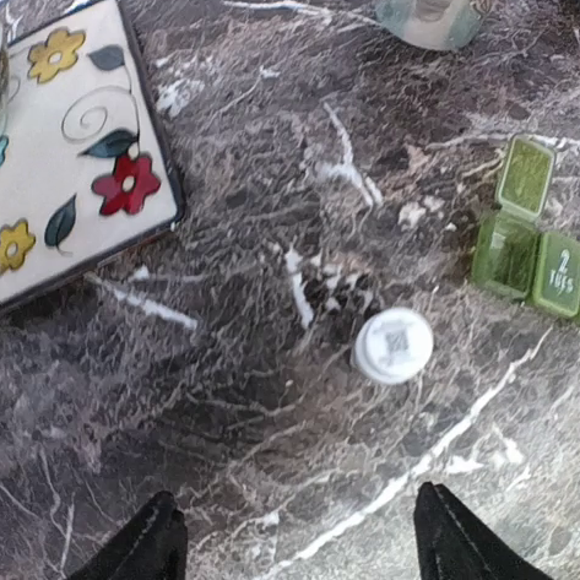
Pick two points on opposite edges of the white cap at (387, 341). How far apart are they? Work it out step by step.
Actual span ≈ 2.7 cm
Endpoints: (363, 326), (424, 364)
Apparent span = √((424 − 363)² + (364 − 326)²) = 72 px
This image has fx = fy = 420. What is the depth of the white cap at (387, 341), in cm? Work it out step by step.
Depth = focal length × actual span ÷ apparent span = 420 × 2.7 ÷ 72 = 15.8 cm
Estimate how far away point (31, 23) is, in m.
0.264
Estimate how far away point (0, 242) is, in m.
0.207
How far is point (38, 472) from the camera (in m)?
0.187
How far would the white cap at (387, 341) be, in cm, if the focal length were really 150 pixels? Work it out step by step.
Depth = focal length × actual span ÷ apparent span = 150 × 2.7 ÷ 72 = 5.6 cm
